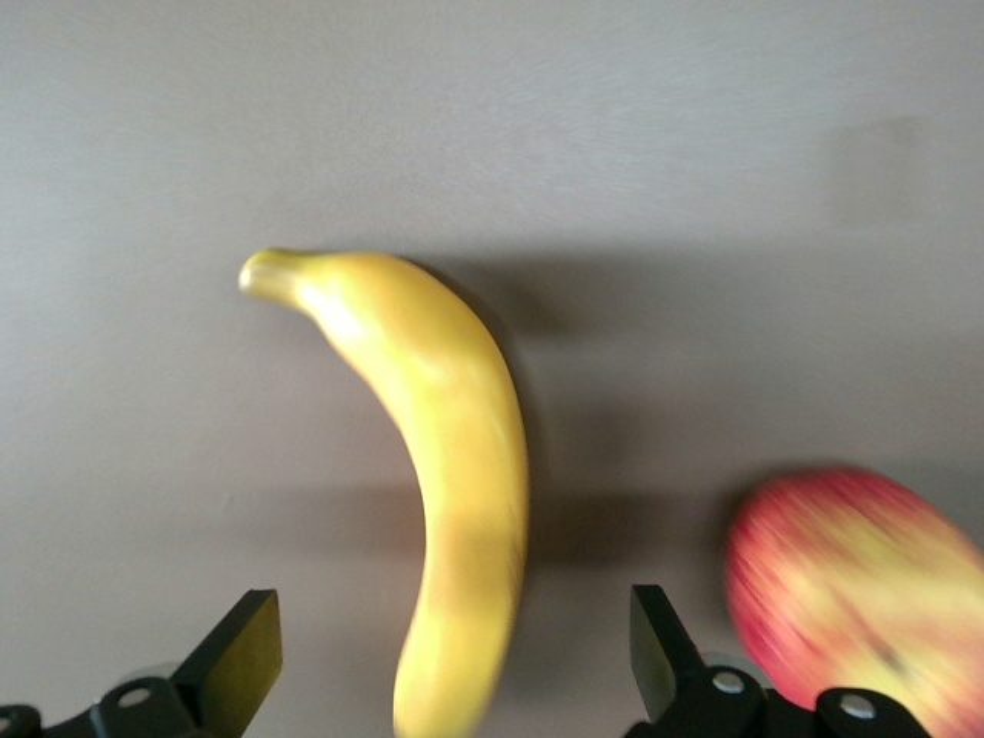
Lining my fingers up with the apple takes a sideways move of 0.103m to the right.
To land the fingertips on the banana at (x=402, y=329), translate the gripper 0.018m to the left, 0.074m up and 0.021m forward.
